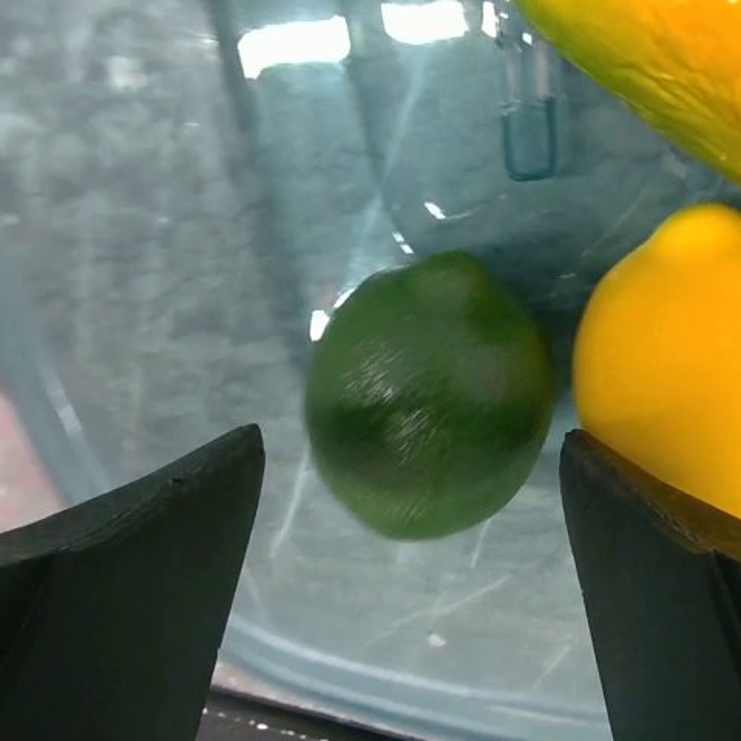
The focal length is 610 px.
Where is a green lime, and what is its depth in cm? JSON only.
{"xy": [431, 394], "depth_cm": 14.5}
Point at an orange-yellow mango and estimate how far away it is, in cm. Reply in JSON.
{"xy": [726, 79], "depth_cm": 9.6}
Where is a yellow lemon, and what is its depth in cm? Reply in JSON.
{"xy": [734, 372], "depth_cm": 12.2}
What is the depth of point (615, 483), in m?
0.105
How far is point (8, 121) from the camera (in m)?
0.212
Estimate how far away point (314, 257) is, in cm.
20.1
